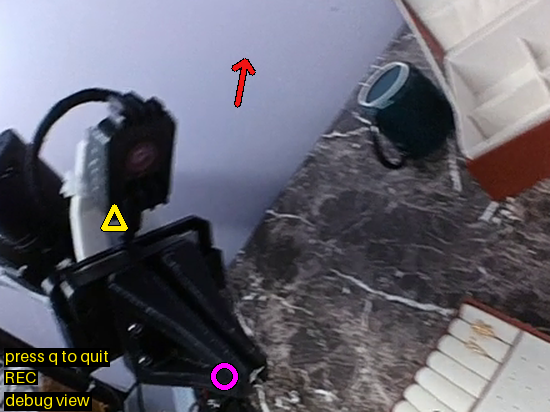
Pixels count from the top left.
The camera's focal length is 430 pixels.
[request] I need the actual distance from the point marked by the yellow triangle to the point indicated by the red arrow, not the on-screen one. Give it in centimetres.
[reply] approx. 60.0 centimeters
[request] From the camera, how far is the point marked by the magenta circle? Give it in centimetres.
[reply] approx. 17.4 centimeters
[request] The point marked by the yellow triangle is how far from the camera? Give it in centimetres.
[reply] approx. 18.1 centimeters
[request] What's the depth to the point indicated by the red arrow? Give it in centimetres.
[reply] approx. 72.3 centimeters
